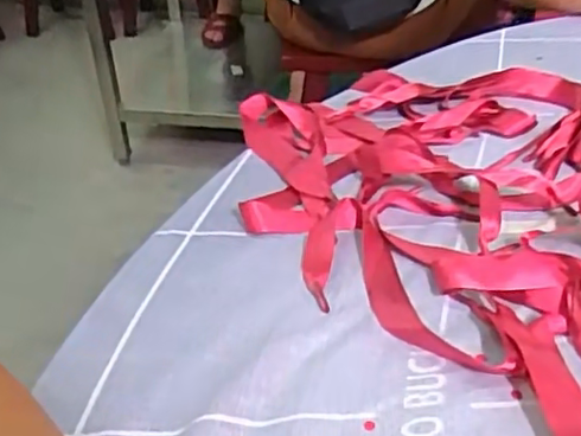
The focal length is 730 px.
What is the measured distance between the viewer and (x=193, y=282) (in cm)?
41.5

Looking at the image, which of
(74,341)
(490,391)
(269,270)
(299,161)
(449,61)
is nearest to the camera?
(490,391)

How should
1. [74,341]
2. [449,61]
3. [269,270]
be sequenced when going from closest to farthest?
1. [74,341]
2. [269,270]
3. [449,61]

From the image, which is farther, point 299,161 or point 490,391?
point 299,161

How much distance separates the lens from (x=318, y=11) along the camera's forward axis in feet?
4.829

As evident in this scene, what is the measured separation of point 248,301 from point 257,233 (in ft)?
0.189

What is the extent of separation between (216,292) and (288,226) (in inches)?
2.73

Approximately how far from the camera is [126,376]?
36.5 cm

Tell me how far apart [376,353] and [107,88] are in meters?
2.355

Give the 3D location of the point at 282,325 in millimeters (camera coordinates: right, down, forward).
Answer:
(-4, 57, 379)

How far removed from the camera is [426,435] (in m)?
0.318

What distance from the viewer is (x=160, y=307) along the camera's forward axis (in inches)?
15.65

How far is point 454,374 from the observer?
1.136ft

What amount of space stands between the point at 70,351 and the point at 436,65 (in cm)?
46.3

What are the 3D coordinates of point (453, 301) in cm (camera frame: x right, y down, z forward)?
(8.9, 4.6, 38.9)

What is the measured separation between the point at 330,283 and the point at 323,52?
1180 mm

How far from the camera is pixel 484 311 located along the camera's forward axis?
0.383 meters

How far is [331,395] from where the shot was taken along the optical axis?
341 mm

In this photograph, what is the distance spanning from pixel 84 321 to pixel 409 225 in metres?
0.202

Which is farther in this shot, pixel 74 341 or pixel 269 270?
pixel 269 270

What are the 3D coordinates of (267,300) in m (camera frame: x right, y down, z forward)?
(-0.012, 0.046, 0.397)

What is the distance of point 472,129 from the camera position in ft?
1.783

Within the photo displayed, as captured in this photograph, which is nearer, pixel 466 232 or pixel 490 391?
pixel 490 391
